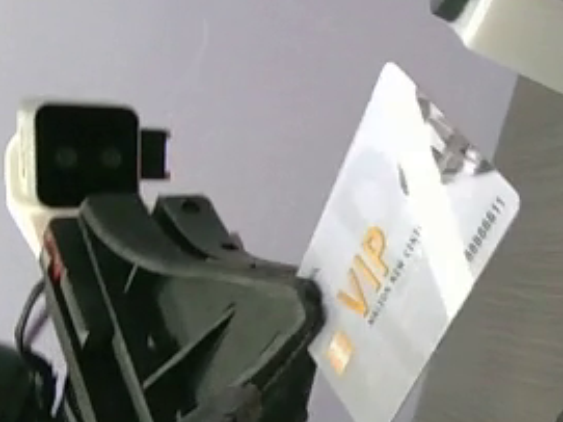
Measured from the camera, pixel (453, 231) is 7in away.
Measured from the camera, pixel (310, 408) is 32in away.
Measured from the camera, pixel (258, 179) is 33in away.
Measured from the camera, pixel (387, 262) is 8in away.
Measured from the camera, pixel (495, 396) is 24in away.
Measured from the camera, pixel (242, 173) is 33in away.
